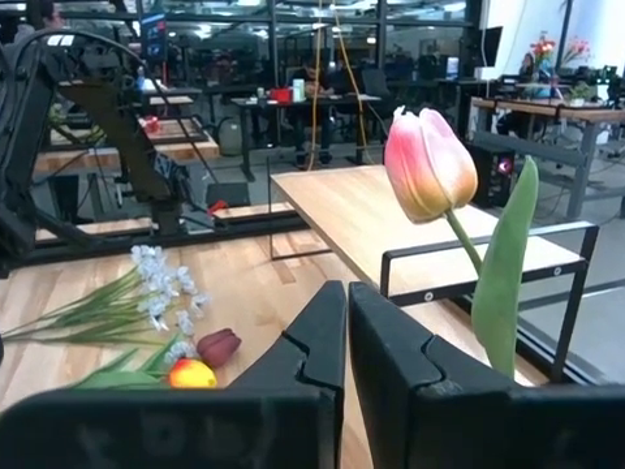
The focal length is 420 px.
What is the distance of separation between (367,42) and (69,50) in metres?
4.47

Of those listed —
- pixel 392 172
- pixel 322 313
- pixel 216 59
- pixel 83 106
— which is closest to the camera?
pixel 322 313

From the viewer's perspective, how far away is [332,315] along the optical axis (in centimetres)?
8.3

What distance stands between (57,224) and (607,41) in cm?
421.3

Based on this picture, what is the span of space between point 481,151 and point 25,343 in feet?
11.70

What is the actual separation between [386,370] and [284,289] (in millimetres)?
557

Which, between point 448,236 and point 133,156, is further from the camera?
point 133,156

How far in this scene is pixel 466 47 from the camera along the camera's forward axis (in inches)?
163.06

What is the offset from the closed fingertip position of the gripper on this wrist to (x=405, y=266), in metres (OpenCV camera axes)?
(0.066, 0.009, 0.241)

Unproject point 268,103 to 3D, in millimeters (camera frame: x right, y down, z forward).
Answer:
(-384, -1157, 3721)

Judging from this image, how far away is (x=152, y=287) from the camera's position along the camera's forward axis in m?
0.61

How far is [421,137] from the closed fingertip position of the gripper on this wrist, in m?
0.10

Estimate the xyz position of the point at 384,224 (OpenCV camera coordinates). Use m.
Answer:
(0.079, -0.011, 0.461)

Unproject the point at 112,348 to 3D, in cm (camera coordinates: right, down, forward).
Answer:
(-23.4, 13.4, 49.5)

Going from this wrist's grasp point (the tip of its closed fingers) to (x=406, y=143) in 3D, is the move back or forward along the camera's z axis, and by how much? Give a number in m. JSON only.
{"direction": "forward", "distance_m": 0.074}

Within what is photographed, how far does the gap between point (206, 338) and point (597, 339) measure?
78.78 inches

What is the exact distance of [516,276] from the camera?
18.0 cm

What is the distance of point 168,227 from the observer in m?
0.76

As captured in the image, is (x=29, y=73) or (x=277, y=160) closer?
(x=29, y=73)

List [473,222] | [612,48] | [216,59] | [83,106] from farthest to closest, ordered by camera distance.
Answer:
[216,59] > [612,48] > [83,106] > [473,222]

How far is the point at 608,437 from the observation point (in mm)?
35

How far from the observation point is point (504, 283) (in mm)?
181

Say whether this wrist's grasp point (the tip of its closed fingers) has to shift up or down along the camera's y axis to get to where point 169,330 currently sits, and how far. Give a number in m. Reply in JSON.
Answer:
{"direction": "down", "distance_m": 0.102}

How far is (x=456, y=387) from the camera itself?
0.06 metres

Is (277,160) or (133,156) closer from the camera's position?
(133,156)

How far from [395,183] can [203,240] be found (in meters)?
0.64

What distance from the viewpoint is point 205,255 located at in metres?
0.73
